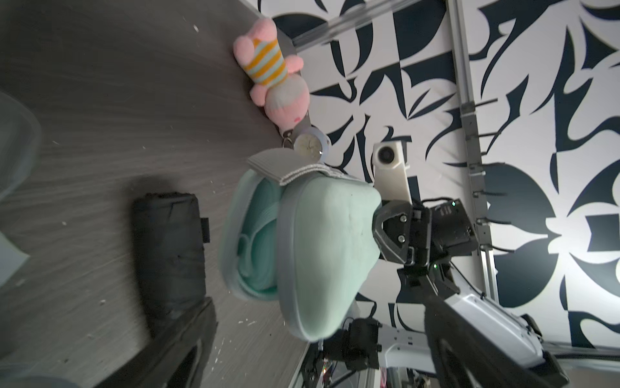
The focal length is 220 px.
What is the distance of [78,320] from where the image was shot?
0.579 ft

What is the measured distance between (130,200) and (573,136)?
0.901m

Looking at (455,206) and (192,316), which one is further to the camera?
(455,206)

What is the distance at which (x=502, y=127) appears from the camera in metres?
0.588

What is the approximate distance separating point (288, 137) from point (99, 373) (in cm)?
45.5

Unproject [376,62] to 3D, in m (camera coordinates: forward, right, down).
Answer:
(0.671, 0.186, -0.358)

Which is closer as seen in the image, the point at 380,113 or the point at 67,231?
the point at 67,231

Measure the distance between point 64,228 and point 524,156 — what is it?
870 millimetres

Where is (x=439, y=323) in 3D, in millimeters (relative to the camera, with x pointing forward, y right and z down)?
(82, 47, 49)

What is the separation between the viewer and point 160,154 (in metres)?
0.256

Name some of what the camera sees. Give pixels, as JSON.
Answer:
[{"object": "mint green umbrella", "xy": [259, 235]}]

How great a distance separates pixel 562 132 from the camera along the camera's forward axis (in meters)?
0.546

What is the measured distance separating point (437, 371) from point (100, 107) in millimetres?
317

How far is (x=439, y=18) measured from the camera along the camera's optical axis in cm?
59.5

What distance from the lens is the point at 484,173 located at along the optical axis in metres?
0.588

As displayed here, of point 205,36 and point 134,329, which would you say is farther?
point 205,36

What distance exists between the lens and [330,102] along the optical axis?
29.17 inches

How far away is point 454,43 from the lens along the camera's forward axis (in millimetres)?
578
